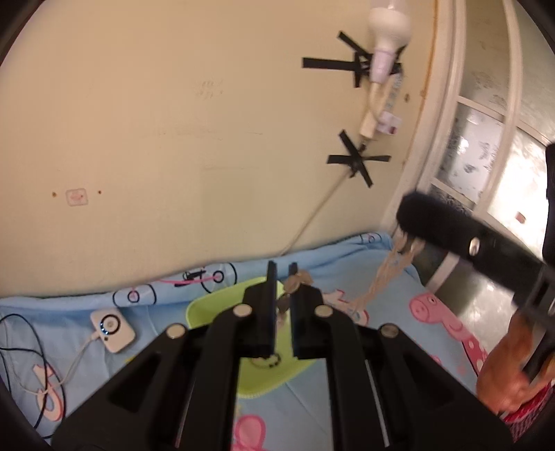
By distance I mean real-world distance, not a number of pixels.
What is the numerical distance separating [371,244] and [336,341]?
1.824 ft

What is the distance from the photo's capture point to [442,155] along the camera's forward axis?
487 mm

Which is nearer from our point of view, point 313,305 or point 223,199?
point 313,305

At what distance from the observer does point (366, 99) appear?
350mm

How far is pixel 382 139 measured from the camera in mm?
441

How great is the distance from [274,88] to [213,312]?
1.163ft

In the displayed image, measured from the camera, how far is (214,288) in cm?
34.7

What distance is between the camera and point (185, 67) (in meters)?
0.185

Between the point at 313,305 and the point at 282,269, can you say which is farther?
the point at 282,269

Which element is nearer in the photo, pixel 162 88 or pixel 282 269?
pixel 162 88

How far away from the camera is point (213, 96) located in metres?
0.225

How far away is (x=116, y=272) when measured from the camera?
0.269m

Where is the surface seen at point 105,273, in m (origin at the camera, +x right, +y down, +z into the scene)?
(-0.287, 0.087, 0.257)

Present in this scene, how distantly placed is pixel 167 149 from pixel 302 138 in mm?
209

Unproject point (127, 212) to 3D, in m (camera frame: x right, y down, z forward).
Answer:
(-0.210, -0.011, 0.242)

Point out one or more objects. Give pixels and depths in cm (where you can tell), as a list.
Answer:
- lime-green plastic tray [208, 305]: 30.7 cm
- thin gold-coloured beaded chain [384, 279]

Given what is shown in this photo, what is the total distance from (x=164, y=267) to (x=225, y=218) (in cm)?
13.8

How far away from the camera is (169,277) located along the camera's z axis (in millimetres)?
318
